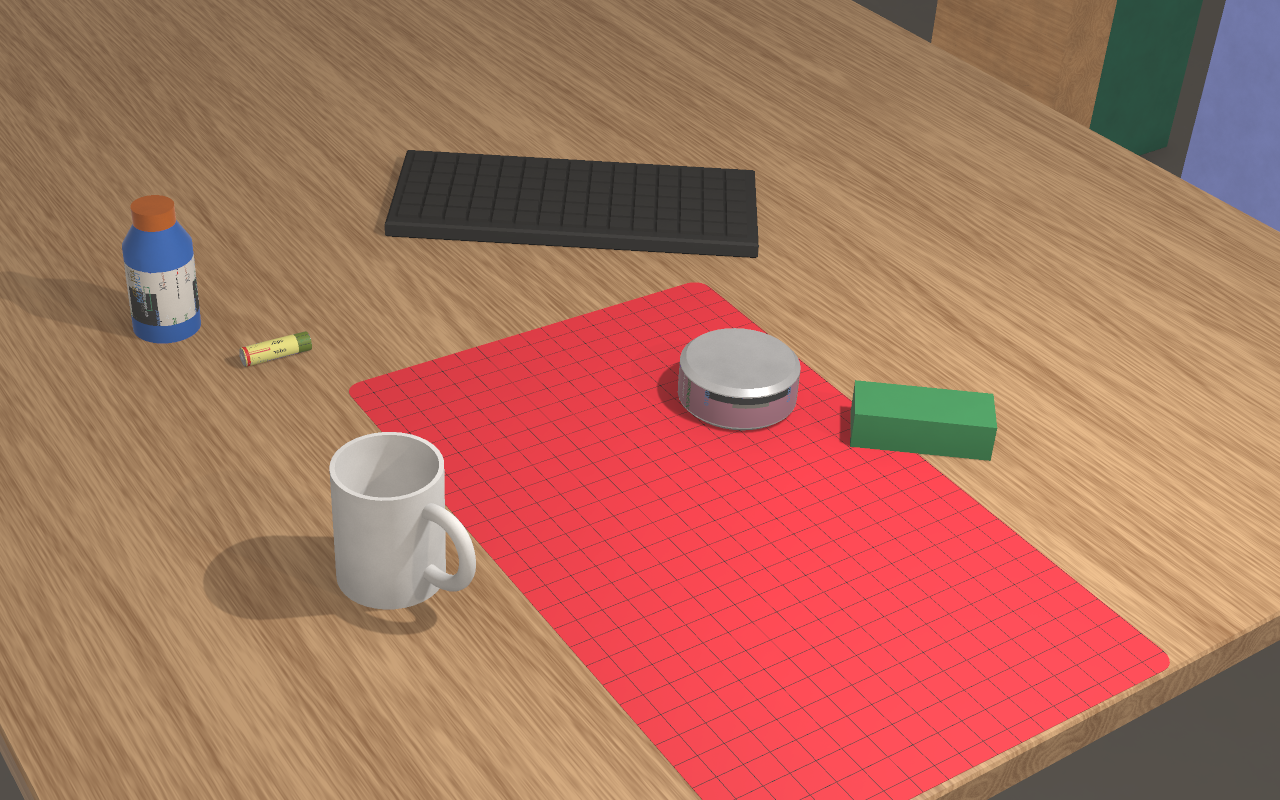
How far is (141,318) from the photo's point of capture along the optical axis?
126.6 centimetres

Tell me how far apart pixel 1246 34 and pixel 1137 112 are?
0.43 m

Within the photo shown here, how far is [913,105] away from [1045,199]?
0.20 m

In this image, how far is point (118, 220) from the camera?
141.7cm

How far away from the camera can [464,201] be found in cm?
143.7

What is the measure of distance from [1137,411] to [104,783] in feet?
2.46

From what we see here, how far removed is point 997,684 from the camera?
1027 millimetres

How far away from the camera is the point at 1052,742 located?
3.285 ft

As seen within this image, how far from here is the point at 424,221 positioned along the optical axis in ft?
4.63

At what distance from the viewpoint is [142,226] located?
1231 mm

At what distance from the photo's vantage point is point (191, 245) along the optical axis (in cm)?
125.7

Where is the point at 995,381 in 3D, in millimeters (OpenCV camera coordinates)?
(261, -14, 1290)

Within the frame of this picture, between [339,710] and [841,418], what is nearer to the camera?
[339,710]

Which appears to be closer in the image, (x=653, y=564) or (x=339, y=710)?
(x=339, y=710)

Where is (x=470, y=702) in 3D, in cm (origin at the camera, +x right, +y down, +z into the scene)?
(-9.6, 17.1, 99.4)

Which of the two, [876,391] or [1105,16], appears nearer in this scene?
[876,391]

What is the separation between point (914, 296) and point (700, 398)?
0.836 feet
